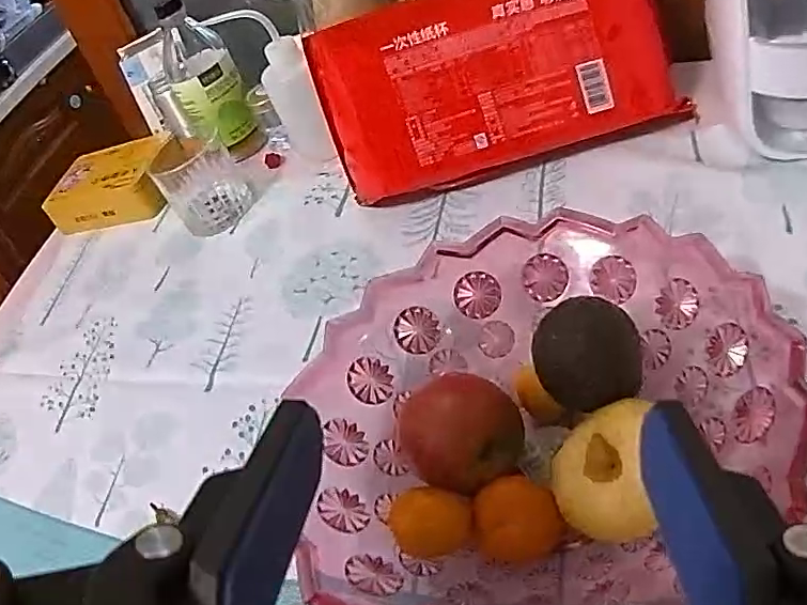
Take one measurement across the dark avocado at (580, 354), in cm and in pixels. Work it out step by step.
True size: about 5.3 cm
Opposite edges: (537, 370), (637, 335)
Size in the image = sqrt((637 - 537)^2 + (370 - 335)^2) = 106 px
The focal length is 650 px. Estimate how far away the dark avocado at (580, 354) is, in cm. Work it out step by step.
Depth = focal length * true size / size in the image = 650 * 5.3 / 106 = 32.5 cm
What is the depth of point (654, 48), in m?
0.51
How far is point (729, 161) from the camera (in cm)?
49.6
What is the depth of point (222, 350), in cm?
48.9
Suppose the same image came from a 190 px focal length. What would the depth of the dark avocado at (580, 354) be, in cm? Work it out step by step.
Depth = focal length * true size / size in the image = 190 * 5.3 / 106 = 9.5 cm
